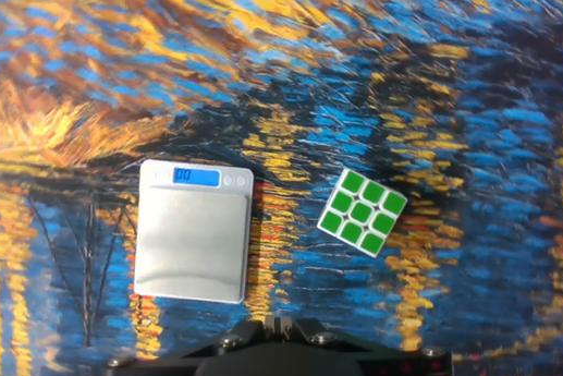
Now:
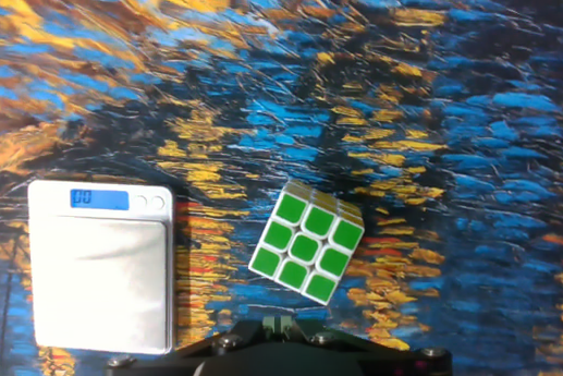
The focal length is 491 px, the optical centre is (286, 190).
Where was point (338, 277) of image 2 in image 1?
[386, 236]
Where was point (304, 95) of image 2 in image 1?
[359, 104]
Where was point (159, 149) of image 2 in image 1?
[244, 141]
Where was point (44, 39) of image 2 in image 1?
[162, 52]
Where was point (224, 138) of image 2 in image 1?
[296, 134]
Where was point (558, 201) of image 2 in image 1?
[550, 192]
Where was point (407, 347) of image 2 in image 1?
[431, 305]
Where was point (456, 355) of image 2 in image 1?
[470, 313]
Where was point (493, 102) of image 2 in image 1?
[502, 116]
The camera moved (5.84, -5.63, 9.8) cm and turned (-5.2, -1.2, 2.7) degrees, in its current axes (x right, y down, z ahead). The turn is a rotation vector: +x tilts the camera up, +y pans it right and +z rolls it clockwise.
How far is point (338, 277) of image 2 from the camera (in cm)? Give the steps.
Match in image 1: (386, 236)
Lens distortion: small
Without the rotation = (386, 236) rotated by (5.2, 1.2, -2.7) degrees = (397, 186)
Disparity in y = 186 - 277 = -91 px
Pixels from centre = 186 - 190 = -4 px
Depth = (focal length * move down - pixels from centre * move ahead) / disparity = (491 * (-5.63) - (-4) * 9.8) / (-91) = (-2764.33 - (-39.2)) / (-91) = -2725.13 / (-91) = 29.9 cm
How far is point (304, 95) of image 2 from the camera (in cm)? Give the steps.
Match in image 1: (359, 104)
Lens distortion: small
Without the rotation = (359, 104) rotated by (5.2, 1.2, -2.7) degrees = (366, 53)
Disparity in x = 366 - 304 = 62 px
Pixels from centre = 366 - 286 = 80 px
Depth = (focal length * move right - pixels from centre * move ahead) / disparity = (491 * 5.84 - 80 * 9.8) / 62 = (2867.44 - 784) / 62 = 2083.44 / 62 = 33.6 cm
